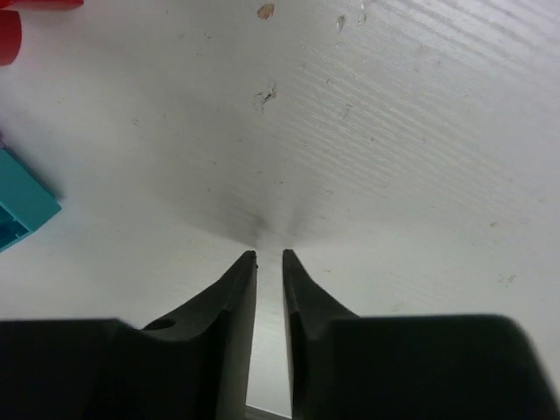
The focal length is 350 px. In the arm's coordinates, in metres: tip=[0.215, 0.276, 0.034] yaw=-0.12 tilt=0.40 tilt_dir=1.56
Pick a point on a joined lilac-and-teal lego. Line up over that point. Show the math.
Joined lilac-and-teal lego: pixel (28, 206)
Where the gripper would land: (271, 245)
Offset right in the picture ≈ -0.093 m
Offset up in the picture ≈ 0.028 m
Picture right, in the arm's axes = (cos(yaw), sin(yaw)) = (cos(-0.12), sin(-0.12)) = (0.993, -0.120)
Picture up, in the arm's axes = (-sin(yaw), cos(yaw)) = (0.120, 0.993)
Move = offset right × picture right + offset up × picture up = -0.093 × (0.993, -0.120) + 0.028 × (0.120, 0.993) = (-0.089, 0.039) m
New position = tip + move = (0.215, 0.276) + (-0.089, 0.039) = (0.126, 0.315) m
Distance to move = √((-0.089)² + 0.039²) = 0.097 m
Lined up already (within 0.02 m)? 0.097 ≥ 0.02, so no
